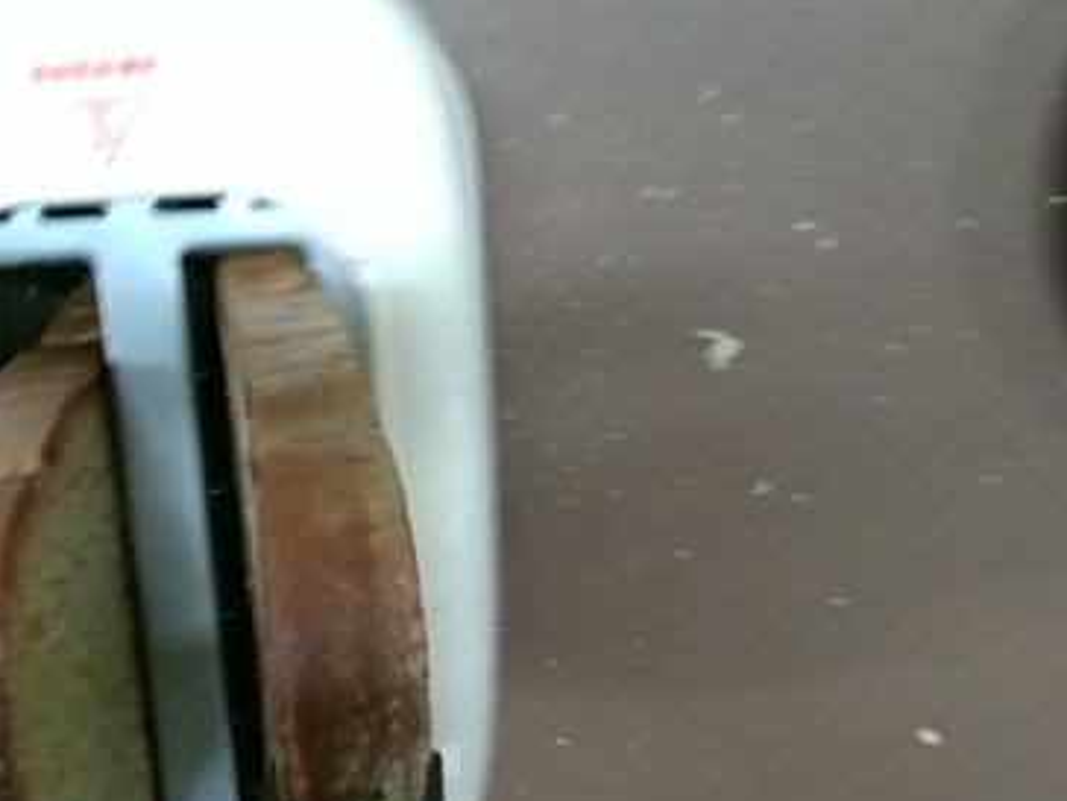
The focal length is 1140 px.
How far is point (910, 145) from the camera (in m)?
0.37
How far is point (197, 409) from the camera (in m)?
0.23
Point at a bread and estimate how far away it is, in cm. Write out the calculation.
Position in the image: (320, 491)
Opposite edges: (249, 561), (412, 542)
Size in pixels = √((412 - 249)² + (561 - 542)²) = 164 px
True size ≈ 2.0 cm
Depth = focal length · true size / size in pixels = 1140 · 2.0 / 164 = 13.9 cm
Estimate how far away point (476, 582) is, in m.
0.23
